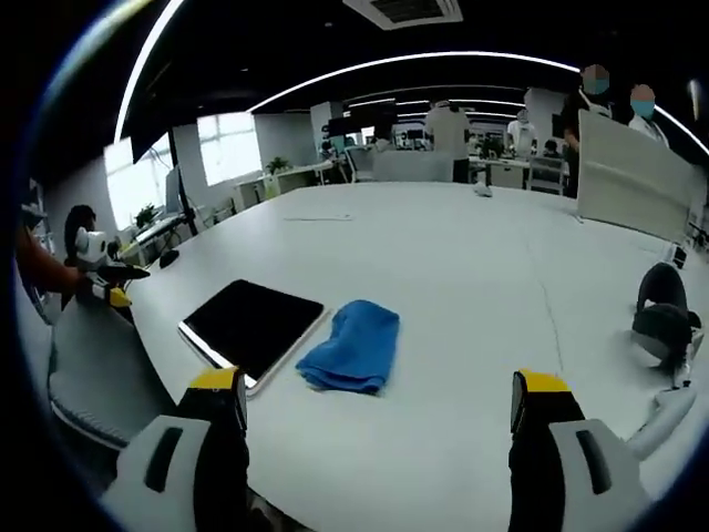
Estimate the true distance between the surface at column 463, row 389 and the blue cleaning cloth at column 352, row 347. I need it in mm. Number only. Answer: 113
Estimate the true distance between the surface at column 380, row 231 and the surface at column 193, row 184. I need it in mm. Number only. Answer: 5044
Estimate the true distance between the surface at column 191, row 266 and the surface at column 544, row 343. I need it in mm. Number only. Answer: 764
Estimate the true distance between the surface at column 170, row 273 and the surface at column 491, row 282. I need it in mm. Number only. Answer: 789
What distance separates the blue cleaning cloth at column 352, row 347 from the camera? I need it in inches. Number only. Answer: 8.5
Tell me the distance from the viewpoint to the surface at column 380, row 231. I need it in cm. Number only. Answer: 52.6
